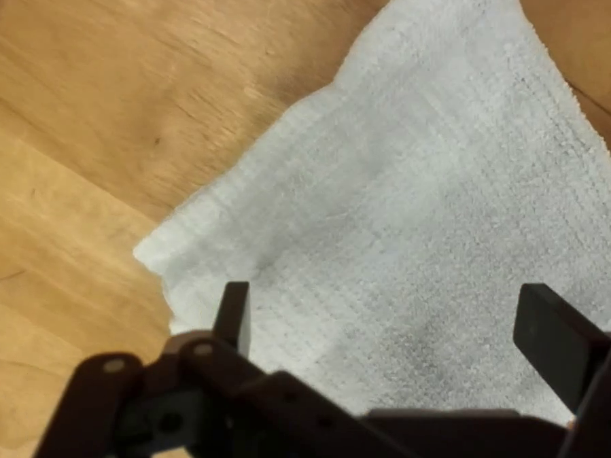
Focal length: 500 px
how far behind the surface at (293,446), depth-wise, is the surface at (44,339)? 0.165 m more distance.
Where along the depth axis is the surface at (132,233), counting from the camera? Roughly 0.236 m.
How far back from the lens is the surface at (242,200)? Maybe 0.222 m.
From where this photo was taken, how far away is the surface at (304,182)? Around 0.219 m.
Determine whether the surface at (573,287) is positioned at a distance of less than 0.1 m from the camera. No
